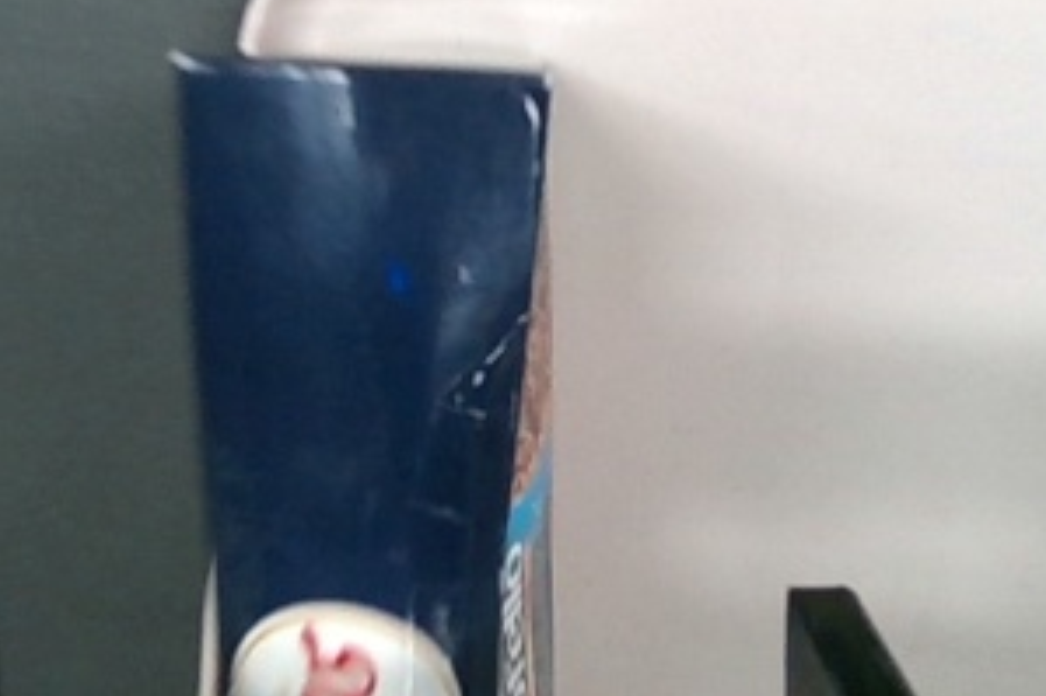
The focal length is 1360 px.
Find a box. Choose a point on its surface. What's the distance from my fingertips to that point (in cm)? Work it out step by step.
Where the fingertips would meet: at (377, 592), depth ≈ 16.3 cm
Box: at (372, 456), depth ≈ 16.5 cm
Forward = object depth - fingertip depth = 16.5 - 16.3 = 0.2 cm
Right of the fingertips ≈ -0.1 cm
Down from the fingertips ≈ -1.6 cm
Straight-line distance = sqrt(forward^2 + right^2 + down^2) = sqrt(0.2^2 + (-0.1)^2 + (-1.6)^2) = 1.6 cm
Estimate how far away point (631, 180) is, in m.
0.212
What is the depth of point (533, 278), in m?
0.167
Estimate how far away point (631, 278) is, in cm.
21.3
